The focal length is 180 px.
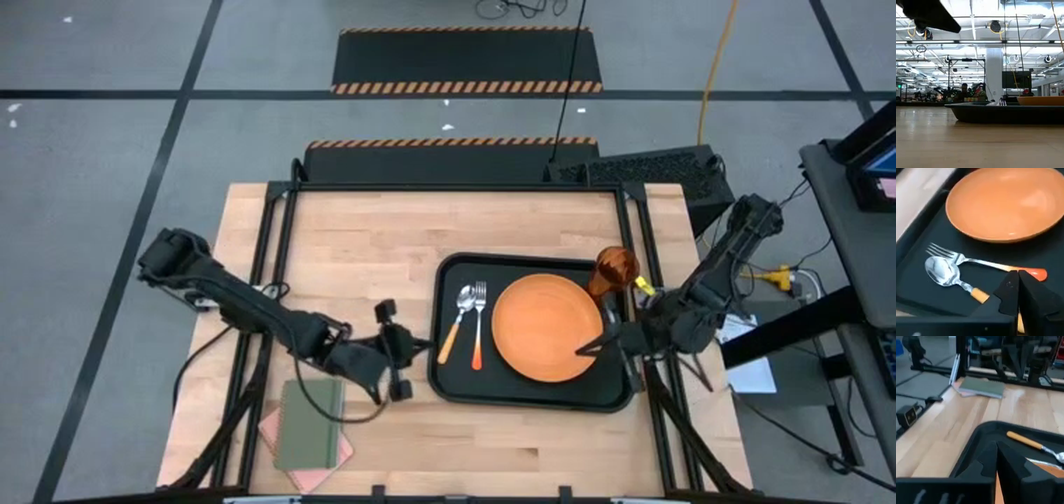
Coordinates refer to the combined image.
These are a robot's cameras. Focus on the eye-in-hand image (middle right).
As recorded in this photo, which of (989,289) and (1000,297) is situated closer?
(1000,297)

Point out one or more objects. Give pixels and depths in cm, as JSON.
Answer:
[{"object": "spoon", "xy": [946, 271], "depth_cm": 32.1}]

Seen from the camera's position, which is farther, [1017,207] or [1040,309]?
[1017,207]

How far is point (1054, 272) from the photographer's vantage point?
0.914ft

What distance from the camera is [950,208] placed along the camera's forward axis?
375mm

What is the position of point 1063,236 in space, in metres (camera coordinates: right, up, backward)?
(0.151, 0.029, -0.316)

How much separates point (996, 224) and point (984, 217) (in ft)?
0.11

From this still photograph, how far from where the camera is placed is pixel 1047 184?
1.234 ft

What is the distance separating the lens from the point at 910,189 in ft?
1.74

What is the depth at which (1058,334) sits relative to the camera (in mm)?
47

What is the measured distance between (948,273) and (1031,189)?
25.2cm

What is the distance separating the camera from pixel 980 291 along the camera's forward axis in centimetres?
28.6

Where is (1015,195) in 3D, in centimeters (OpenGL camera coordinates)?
(8.0, 12.6, -40.0)

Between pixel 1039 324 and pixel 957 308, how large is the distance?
234 millimetres

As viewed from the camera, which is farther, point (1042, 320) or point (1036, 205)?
point (1036, 205)

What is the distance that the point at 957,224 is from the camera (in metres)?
0.35

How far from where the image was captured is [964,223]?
36.4 centimetres

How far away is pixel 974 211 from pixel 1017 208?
92mm
